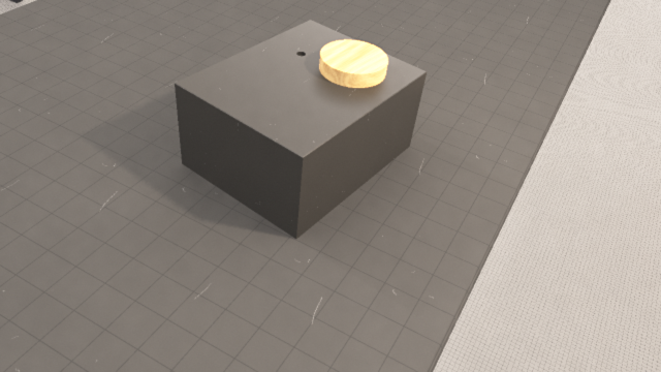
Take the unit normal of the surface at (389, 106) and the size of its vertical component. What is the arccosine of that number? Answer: approx. 90°
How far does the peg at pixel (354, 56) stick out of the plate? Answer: approx. 1.1 cm
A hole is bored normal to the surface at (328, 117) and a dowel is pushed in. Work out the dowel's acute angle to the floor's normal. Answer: approx. 0°
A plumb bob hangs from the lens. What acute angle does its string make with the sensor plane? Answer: approx. 41°
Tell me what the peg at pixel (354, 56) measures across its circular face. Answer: approx. 4.8 cm
